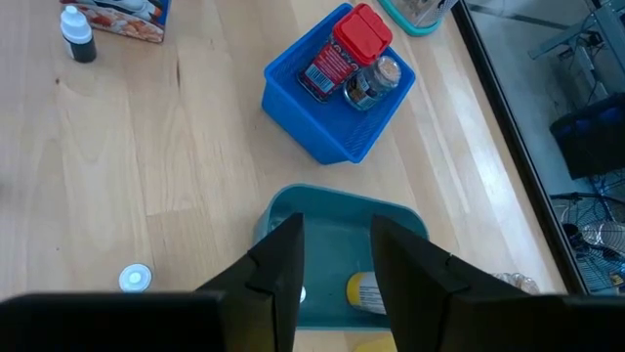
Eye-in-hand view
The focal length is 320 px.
The blue tray at pixel 322,138 lies at a distance from the point at 623,157 of about 2.9 m.
Straight-line distance, the point at 44,238 to the teal tray at pixel 337,235: 0.2 m.
The range offset of the teal tray at pixel 337,235 beyond the point at 44,238 is 0.1 m.
Measured from the camera, the point at 548,23 is 3.1 m away.
The point at 623,157 appears at a camera distance of 2.2 m.
Of the point at 538,48 and the blue tray at pixel 322,138, the lower depth value goes to the blue tray at pixel 322,138.
Relative to the camera, the point at 534,154 sits at a depth of 2.2 m.
